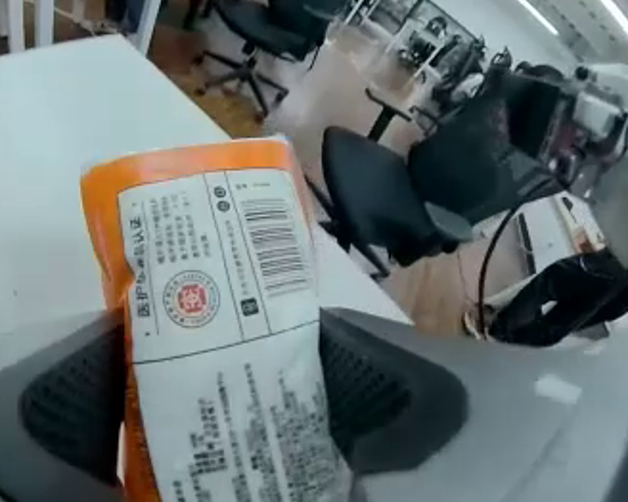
Depth estimate for the spot at (186,27), please. Report lengths in centimetres. Use a full sentence. -> The estimated depth of the spot at (186,27) from the camera is 151.7 cm.
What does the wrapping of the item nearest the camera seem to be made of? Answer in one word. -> Plastic
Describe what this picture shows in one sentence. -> A gripper holds an orange and white packet with a barcode and printed text beside a white table, with black office chairs in the room behind.
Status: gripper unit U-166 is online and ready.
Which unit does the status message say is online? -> Unit U-166
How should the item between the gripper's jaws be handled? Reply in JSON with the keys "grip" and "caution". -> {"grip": "hold it by both sides with gentle, even pressure", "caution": "avoid squeezing hard or tearing the soft wrapping"}
